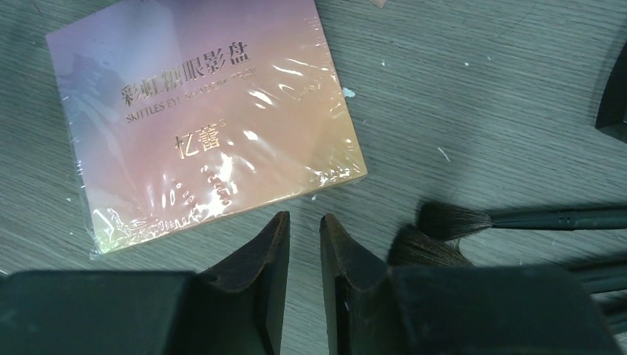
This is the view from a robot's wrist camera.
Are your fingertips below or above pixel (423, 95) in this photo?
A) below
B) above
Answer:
A
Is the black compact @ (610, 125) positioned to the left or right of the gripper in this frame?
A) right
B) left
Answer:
A
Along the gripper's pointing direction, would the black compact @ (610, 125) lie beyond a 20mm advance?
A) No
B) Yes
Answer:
B
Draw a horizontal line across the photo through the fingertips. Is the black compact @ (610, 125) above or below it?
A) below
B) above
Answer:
B
